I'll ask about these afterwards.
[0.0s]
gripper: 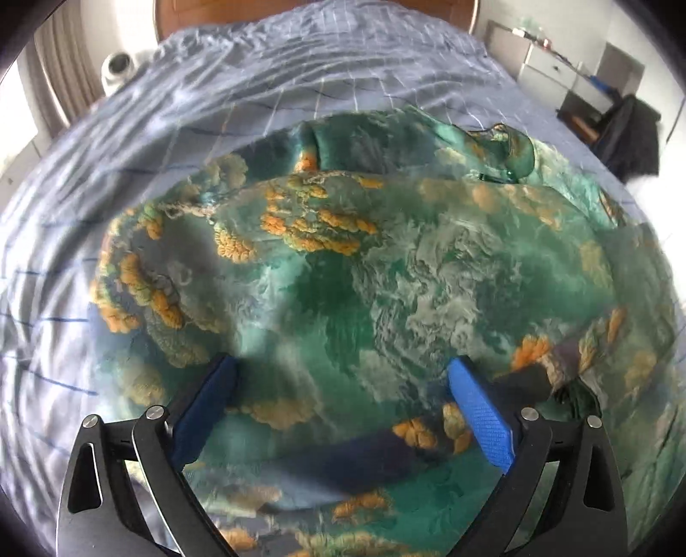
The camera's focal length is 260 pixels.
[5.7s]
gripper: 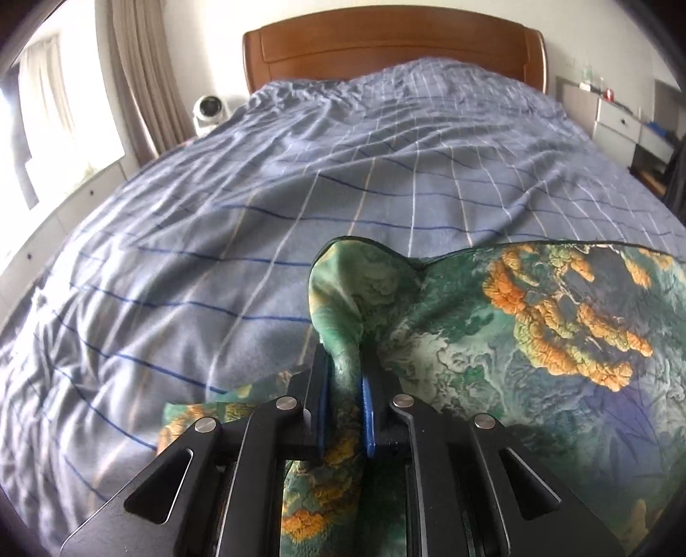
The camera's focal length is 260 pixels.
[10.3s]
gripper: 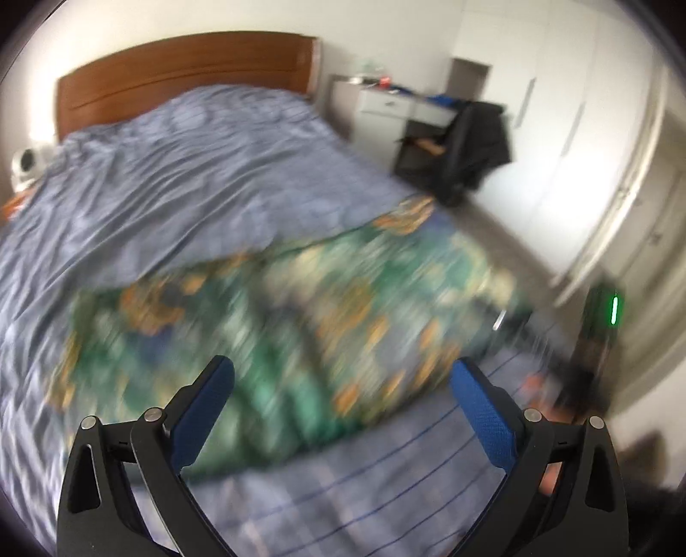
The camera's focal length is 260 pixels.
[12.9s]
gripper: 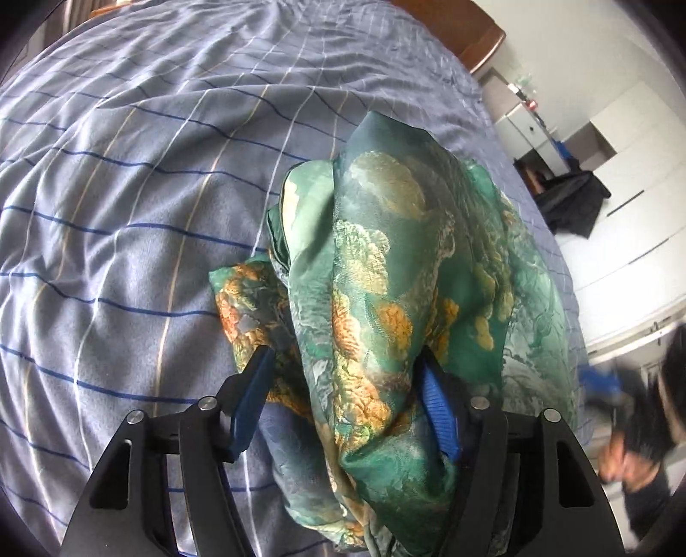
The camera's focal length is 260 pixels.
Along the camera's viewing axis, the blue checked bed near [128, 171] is 12.5 centimetres out.
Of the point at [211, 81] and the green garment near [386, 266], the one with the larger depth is the point at [211, 81].
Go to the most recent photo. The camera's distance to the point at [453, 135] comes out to 50.0 centimetres.
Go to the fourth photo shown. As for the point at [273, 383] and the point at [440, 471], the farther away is the point at [273, 383].
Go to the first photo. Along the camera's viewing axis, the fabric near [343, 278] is 12.8 centimetres out.
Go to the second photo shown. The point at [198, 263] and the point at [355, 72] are 143.3 centimetres apart.
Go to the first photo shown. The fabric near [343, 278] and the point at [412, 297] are 3.5 centimetres apart.
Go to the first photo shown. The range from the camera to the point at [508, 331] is 11.7 centimetres.
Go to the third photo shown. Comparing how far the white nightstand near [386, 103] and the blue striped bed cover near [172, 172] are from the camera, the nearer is the blue striped bed cover.
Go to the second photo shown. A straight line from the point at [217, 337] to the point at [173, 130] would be 214.8 centimetres long.
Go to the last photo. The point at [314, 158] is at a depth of 22.5 centimetres.
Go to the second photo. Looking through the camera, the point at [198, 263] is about 18.2 centimetres away.
